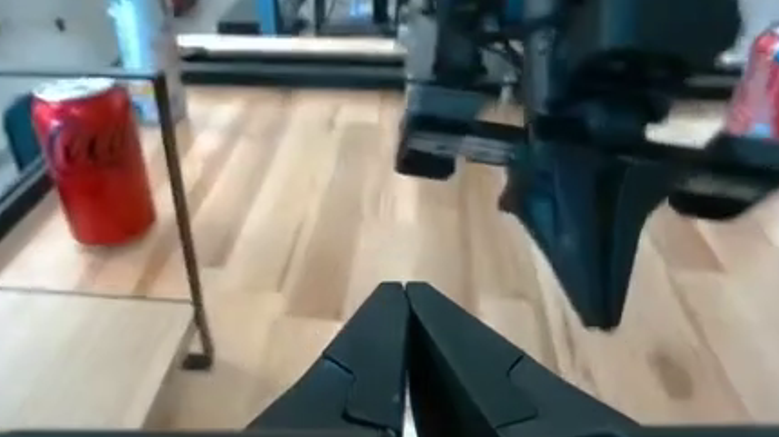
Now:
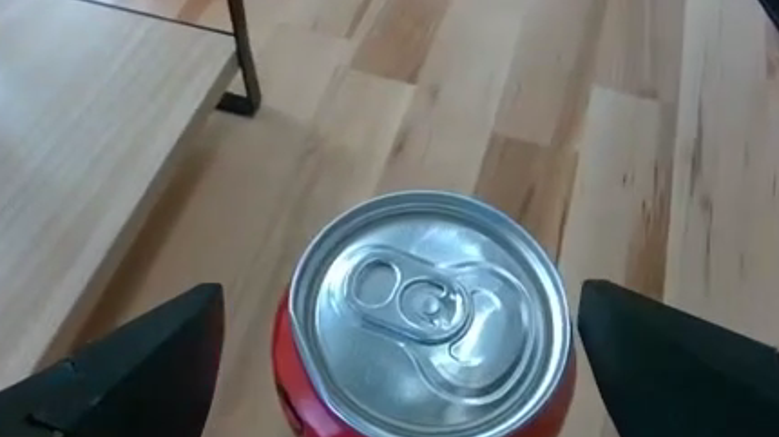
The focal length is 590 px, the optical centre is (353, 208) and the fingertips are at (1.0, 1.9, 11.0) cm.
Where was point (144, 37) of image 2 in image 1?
[114, 314]
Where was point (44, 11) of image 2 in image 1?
[20, 306]
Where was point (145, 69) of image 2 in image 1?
[119, 342]
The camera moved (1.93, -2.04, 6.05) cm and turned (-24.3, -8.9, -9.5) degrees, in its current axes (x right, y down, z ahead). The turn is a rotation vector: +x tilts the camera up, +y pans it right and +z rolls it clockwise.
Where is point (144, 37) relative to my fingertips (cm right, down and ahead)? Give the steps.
Same point in image 1: (114, 314)
Lens distortion: small
Without the rotation = (114, 314) rotated by (24.3, 8.9, 9.5) degrees = (218, 28)
Disparity in x = 218 - 144 = 74 px
Pixels from centre = 218 - 353 = -135 px
Depth = (focal length * move right - pixels from centre * move ahead) / disparity = (590 * 1.93 - (-135) * 6.05) / 74 = (1138.7 - (-816.75)) / 74 = 1955.45 / 74 = 26.4 cm
Right of the camera: about -9.5 cm
Down from the camera: about -7.8 cm
Offset = (right, down, depth) - fingertips = (-9.5, -7.8, 26.4) - (1.0, 1.9, 11.0) = (-10.5, -9.7, 15.4) cm
Would closing now pinch that exact spot? no
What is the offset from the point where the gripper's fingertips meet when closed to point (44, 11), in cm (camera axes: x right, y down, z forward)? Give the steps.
Same point in image 1: (20, 306)
Lens distortion: small
Without the rotation = (20, 306) rotated by (24.3, 8.9, 9.5) degrees = (132, 6)
Disparity in x = 132 - 44 = 88 px
Pixels from centre = 132 - 353 = -221 px
Depth = (focal length * move right - pixels from centre * move ahead) / disparity = (590 * 1.93 - (-221) * 6.05) / 88 = (1138.7 - (-1337.05)) / 88 = 2475.75 / 88 = 28.1 cm
Right of the camera: about -14.9 cm
Down from the camera: about -9.5 cm
Offset = (right, down, depth) - fingertips = (-14.9, -9.5, 28.1) - (1.0, 1.9, 11.0) = (-15.9, -11.4, 17.1) cm
Would closing now pinch that exact spot? no
